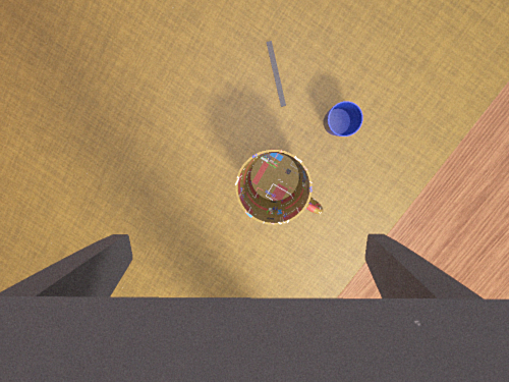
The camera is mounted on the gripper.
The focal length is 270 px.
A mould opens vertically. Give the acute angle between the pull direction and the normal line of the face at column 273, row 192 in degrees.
0 deg
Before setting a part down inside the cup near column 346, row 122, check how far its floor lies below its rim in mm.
54 millimeters
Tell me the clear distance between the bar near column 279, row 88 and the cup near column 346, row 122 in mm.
63 millimeters
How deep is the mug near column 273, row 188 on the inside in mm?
106 millimeters
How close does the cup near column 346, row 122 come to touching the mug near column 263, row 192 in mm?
62 millimeters
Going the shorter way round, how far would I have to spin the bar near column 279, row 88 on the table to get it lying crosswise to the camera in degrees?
76 deg
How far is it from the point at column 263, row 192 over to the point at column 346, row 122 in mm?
173 millimeters
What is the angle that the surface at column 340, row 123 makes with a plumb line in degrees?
90 deg
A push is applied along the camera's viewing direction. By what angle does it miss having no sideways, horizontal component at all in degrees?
12 deg
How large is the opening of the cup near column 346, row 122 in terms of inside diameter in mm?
45 millimeters
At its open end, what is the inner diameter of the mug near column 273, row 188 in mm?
91 millimeters
